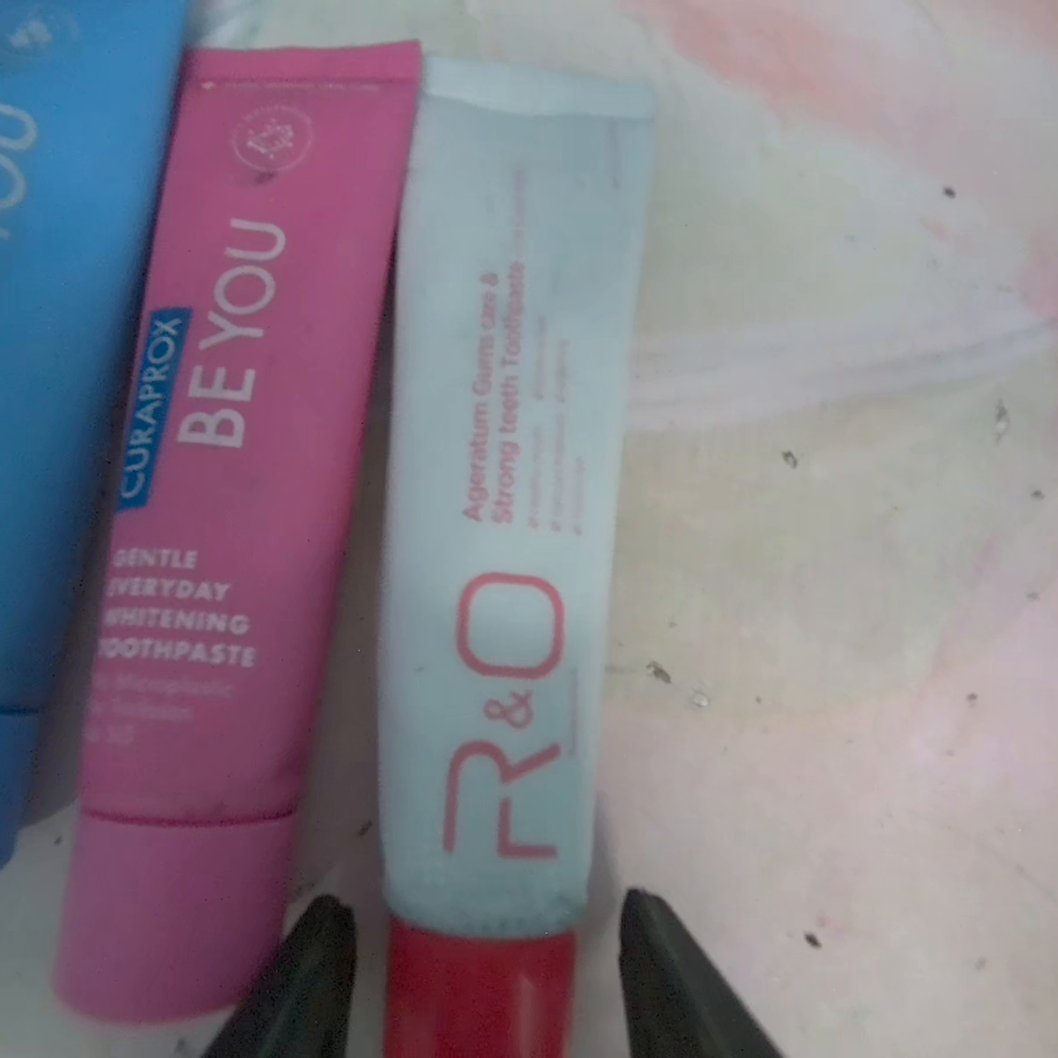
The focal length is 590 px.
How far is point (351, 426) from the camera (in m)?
0.100
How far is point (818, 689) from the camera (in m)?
0.112
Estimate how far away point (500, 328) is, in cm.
9.7
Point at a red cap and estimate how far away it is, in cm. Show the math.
Pixel: (479, 997)
Opposite edges: (387, 988), (571, 998)
Span in the image = sqrt((571 - 387)**2 + (998 - 988)**2) = 184 px
Actual span ~ 2.5 cm
Distance = focal length * actual span / span in the image = 590 * 2.5 / 184 = 8.0 cm
